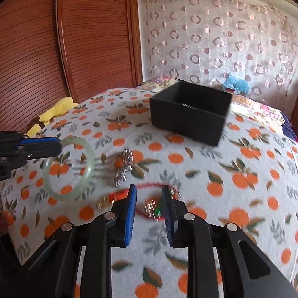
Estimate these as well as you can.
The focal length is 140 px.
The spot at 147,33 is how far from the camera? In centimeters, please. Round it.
roughly 166 cm
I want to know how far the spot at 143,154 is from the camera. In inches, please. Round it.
roughly 8 in
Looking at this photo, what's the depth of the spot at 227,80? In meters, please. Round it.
roughly 1.57 m
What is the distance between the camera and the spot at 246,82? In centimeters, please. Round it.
roughly 141 cm
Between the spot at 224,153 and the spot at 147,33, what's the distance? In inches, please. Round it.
roughly 92 in
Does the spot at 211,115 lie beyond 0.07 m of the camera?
yes
